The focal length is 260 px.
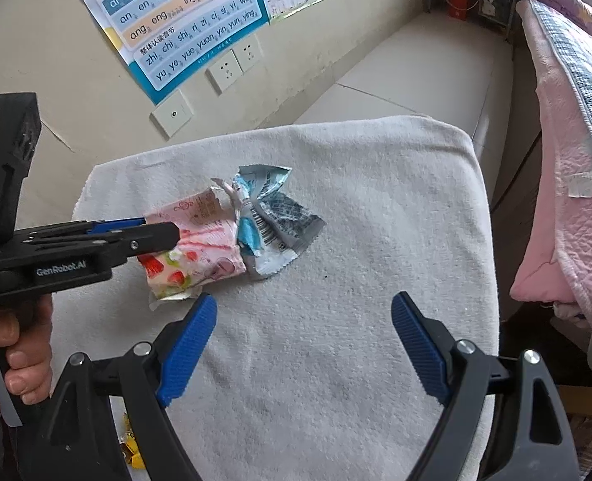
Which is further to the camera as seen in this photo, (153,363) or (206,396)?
(206,396)

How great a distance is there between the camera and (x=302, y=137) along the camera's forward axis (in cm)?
24.0

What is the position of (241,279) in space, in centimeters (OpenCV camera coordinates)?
(-4.5, 3.2, 20.6)

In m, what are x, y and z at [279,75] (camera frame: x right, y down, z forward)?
(-0.057, -0.511, 0.681)

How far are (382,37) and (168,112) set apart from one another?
1161 millimetres

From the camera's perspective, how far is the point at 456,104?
0.762 meters

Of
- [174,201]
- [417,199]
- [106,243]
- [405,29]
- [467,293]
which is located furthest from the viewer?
[405,29]

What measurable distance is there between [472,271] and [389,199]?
0.093 metres

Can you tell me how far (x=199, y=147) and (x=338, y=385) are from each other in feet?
0.918

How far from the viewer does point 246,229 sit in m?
0.188

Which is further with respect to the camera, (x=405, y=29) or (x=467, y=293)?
(x=405, y=29)

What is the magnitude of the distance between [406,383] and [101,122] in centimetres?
62.1

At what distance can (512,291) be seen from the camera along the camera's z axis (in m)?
0.213

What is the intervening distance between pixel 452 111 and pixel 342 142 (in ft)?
2.814

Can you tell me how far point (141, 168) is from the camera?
287 millimetres

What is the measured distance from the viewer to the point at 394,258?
186 millimetres

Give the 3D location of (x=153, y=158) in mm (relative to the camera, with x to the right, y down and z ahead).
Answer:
(-188, -105, 288)

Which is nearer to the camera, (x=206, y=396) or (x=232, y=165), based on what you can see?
(x=206, y=396)

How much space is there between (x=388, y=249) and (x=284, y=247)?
81 mm

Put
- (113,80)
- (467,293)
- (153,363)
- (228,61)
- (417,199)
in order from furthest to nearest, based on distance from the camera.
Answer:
(228,61), (113,80), (417,199), (467,293), (153,363)

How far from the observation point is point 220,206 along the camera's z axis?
179mm

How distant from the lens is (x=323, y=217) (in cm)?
21.0

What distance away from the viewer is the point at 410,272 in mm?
179
